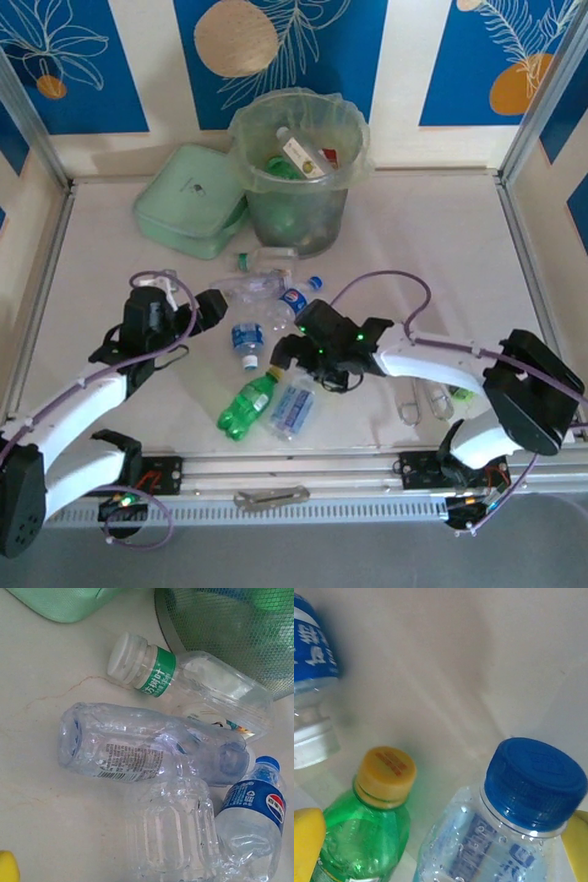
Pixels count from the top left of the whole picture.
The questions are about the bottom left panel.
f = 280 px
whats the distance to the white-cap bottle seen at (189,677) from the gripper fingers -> approximately 7.2 inches
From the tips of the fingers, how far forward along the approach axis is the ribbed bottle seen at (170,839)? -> approximately 2.6 inches
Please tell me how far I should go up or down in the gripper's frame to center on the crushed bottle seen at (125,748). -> up: 0.1 inches
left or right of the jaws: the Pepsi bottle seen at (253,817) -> right
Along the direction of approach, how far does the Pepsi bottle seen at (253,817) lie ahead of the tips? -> approximately 4.5 inches
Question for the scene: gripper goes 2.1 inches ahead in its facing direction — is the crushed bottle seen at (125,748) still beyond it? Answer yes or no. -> yes
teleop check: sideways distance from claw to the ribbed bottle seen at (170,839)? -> right: 0.4 inches
